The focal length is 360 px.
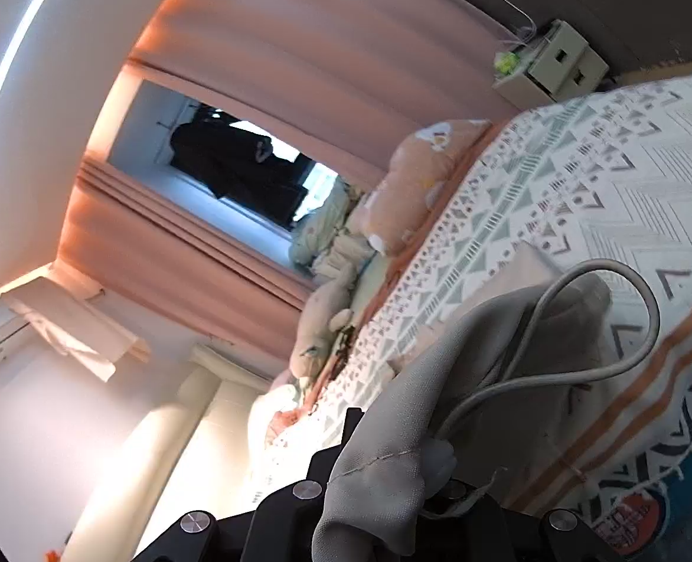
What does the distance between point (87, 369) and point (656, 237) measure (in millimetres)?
2355

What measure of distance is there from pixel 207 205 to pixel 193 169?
27.7 cm

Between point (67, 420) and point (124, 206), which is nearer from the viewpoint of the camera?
point (67, 420)

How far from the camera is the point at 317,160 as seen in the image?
6.264 feet

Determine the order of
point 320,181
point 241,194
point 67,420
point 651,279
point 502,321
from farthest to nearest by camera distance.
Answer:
point 320,181, point 241,194, point 67,420, point 651,279, point 502,321

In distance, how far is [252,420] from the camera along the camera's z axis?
1844 millimetres

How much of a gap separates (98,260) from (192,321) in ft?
2.75

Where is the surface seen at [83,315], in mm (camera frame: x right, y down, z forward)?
(-1539, 143, 1720)

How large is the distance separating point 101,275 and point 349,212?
1.77m

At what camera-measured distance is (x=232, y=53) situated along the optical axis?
1.72m

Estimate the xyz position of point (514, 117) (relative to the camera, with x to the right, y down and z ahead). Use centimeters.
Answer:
(49.9, -51.8, 95.4)

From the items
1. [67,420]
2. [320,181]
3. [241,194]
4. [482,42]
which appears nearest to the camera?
[67,420]

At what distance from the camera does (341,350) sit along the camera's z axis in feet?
4.63

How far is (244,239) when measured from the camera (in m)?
2.12

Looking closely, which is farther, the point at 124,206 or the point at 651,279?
the point at 124,206

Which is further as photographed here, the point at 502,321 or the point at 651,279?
the point at 651,279

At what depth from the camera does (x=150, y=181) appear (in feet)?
7.76

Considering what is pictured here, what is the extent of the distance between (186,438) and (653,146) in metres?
2.03

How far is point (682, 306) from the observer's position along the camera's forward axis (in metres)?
0.23

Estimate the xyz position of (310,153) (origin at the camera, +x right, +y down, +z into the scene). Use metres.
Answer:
(-0.196, -0.696, 1.890)

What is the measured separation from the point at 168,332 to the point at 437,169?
2.00m

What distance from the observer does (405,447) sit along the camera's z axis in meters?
0.07

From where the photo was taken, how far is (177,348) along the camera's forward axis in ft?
7.50
